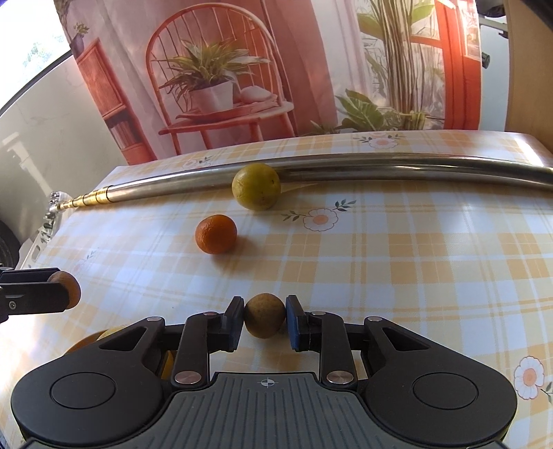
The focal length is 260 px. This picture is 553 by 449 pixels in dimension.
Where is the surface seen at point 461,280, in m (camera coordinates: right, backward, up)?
(0.144, -0.150, -0.028)

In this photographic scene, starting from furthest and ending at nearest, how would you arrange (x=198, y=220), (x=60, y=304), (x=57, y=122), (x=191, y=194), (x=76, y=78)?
(x=57, y=122), (x=76, y=78), (x=191, y=194), (x=198, y=220), (x=60, y=304)

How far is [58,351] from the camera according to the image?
20.4 cm

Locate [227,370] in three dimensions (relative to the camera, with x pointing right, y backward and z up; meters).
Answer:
(-0.026, -0.160, -0.087)

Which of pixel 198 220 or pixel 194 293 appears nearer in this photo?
pixel 194 293

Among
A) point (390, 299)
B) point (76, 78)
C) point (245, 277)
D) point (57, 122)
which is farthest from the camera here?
point (57, 122)

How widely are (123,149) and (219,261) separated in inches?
40.71

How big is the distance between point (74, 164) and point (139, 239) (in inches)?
50.32

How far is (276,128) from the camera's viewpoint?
0.72 m

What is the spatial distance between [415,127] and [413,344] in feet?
2.29

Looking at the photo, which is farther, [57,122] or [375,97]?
[57,122]

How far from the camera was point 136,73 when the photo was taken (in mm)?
669

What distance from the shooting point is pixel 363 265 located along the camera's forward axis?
18.8 cm

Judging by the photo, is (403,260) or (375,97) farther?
(375,97)

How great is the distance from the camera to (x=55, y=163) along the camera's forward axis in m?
1.02

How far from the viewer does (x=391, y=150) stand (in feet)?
0.96

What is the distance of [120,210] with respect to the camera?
1.237 ft

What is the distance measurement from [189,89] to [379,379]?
85.9cm

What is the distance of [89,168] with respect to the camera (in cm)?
116.5

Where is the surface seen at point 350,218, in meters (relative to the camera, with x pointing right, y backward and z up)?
(0.076, -0.224, 0.022)

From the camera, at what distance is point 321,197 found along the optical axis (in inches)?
10.06

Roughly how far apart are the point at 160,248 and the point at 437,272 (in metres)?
0.27

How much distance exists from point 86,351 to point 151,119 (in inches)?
38.36
